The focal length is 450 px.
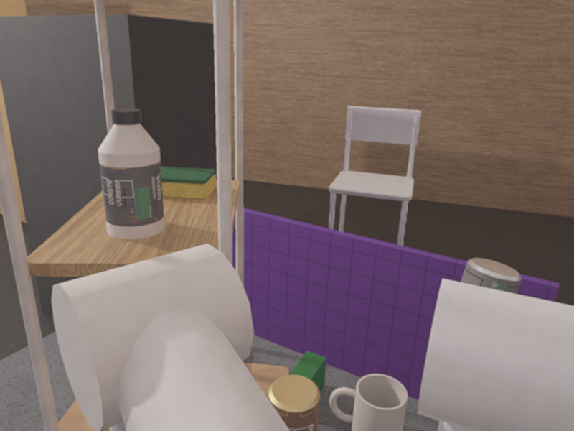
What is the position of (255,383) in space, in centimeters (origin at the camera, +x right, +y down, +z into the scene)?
(-2.0, 10.3, 27.5)

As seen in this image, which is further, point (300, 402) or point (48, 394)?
point (300, 402)

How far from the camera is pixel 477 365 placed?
22.6 cm

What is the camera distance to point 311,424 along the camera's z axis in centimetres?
56.2

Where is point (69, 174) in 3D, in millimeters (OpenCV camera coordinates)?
(-777, -145, 1604)

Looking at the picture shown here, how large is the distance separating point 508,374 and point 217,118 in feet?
0.96

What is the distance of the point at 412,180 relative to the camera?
8.537 feet

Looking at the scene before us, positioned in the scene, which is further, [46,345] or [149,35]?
[149,35]

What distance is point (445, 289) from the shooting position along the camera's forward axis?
25.5cm

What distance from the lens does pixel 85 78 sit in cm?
141.9

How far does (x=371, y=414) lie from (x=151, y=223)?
1.284 ft

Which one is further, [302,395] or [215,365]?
[302,395]

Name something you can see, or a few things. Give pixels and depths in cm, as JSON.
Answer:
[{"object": "sponge", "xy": [187, 182], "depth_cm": 63.0}, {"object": "bottle", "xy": [131, 178], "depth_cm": 47.6}, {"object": "mug", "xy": [377, 396], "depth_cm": 68.0}]

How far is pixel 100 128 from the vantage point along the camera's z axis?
57.06 inches

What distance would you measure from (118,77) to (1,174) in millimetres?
1043

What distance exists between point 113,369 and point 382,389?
0.50 metres

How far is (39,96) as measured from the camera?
1.57 metres

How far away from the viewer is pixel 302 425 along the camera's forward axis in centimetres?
55.3
